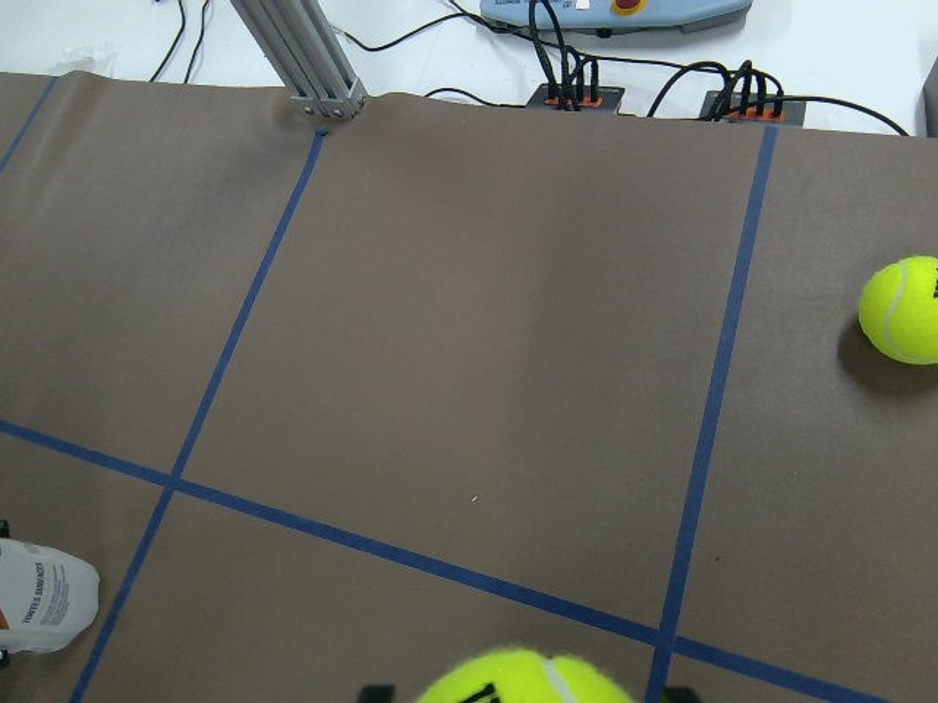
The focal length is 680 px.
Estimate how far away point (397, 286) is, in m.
0.572
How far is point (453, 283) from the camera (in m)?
0.560
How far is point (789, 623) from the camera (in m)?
0.410
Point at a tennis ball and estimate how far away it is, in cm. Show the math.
Position in the image: (900, 293)
Edges: (898, 262), (898, 359)
Apparent size = 359 - 262 = 97 px
True size ≈ 6.1 cm
Depth = focal length · true size / apparent size = 680 · 6.1 / 97 = 42.8 cm
